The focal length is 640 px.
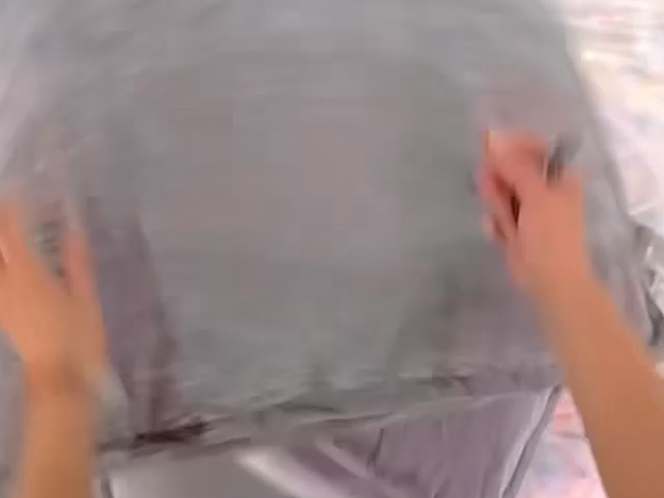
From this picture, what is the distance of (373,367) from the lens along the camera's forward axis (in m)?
0.570

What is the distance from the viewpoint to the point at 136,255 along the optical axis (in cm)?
49.2

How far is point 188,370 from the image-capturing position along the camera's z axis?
52.7 centimetres

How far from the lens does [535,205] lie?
1.352 ft

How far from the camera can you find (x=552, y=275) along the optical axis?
16.09 inches

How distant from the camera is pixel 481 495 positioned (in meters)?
0.837

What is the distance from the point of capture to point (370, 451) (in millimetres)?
829

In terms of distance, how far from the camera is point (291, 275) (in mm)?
513

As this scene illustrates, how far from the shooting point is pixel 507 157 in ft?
1.374
